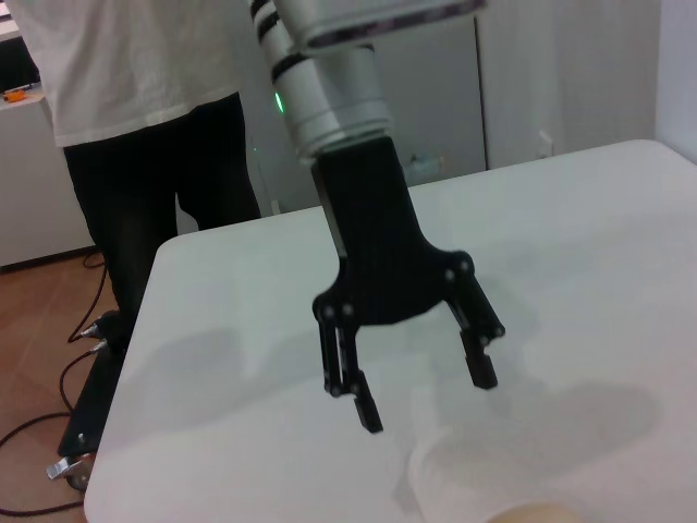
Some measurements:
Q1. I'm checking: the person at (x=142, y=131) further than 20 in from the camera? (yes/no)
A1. Yes

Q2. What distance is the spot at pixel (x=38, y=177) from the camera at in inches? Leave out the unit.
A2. 90.7

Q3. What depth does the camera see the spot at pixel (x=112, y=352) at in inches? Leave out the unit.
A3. 68.5

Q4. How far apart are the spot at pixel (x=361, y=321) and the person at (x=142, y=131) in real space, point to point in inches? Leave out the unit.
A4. 36.6

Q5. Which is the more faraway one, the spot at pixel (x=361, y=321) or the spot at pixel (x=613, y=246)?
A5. spot at pixel (x=613, y=246)

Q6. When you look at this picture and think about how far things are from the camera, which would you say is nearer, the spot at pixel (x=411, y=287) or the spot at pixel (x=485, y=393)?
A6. spot at pixel (x=411, y=287)

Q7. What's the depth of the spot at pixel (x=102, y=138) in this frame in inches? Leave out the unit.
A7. 44.3

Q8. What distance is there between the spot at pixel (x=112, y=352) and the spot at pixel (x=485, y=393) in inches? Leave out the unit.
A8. 57.6

